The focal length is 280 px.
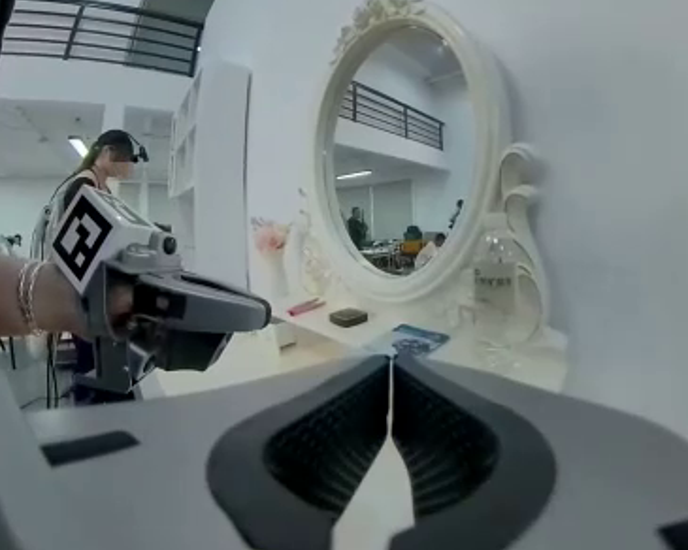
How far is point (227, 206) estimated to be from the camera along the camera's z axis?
53.56 inches

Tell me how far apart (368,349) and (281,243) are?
485 mm

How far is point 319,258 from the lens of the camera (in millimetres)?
784

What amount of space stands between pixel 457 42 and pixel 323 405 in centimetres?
55.2

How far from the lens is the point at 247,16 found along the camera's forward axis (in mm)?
1356

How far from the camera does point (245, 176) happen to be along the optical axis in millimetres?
1379

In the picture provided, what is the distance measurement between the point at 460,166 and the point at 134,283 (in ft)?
1.626

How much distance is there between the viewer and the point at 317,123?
2.303 ft

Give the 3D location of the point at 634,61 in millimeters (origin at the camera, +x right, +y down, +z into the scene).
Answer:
(403, -288, 198)

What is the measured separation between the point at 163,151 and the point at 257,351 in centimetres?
393.2

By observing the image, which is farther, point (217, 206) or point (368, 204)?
point (217, 206)

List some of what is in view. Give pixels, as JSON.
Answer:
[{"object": "mirror", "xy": [404, 149]}]

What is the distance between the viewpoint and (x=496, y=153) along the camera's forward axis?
36.1cm

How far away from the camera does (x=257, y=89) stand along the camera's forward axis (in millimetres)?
1218

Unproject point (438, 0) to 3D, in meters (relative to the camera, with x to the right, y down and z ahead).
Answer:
(0.179, -0.578, 0.409)

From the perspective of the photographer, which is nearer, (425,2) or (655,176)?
(655,176)

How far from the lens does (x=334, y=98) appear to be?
0.676m
